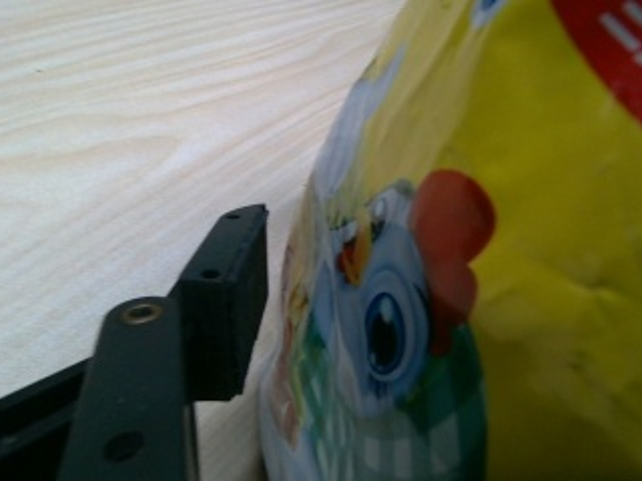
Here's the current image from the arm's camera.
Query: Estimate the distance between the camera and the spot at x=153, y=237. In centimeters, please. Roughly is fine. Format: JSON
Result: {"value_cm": 14}
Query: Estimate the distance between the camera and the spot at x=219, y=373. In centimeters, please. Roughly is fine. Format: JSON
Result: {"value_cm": 8}
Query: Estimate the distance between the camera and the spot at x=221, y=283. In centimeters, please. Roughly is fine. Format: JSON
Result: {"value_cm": 8}
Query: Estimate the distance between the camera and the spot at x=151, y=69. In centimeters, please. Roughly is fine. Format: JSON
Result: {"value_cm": 19}
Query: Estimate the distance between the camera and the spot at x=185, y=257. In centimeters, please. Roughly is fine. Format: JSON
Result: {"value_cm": 14}
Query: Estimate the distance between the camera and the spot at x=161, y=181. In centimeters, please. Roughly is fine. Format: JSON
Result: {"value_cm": 16}
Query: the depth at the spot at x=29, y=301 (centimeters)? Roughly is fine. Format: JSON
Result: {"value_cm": 12}
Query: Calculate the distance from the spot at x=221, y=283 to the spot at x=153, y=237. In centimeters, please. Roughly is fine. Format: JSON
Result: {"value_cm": 8}
